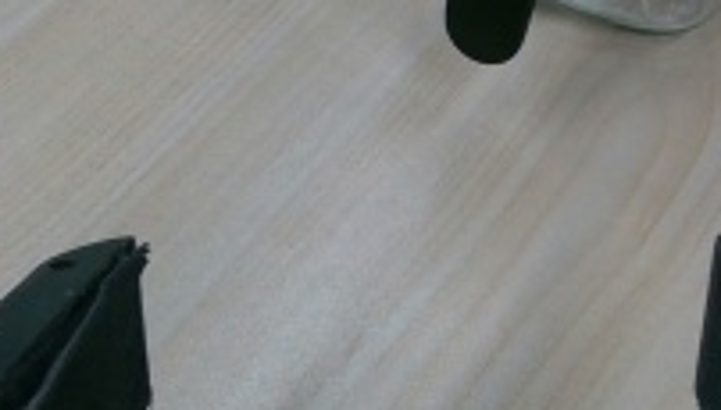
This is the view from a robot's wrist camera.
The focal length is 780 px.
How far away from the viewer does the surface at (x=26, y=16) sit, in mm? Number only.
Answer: 184
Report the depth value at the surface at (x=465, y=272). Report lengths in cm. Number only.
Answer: 14.4
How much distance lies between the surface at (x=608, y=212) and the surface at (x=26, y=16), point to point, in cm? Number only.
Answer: 13.9
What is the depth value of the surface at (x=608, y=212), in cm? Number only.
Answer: 15.0
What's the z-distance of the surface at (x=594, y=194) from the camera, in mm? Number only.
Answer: 152
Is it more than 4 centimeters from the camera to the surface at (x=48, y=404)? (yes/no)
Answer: Yes.
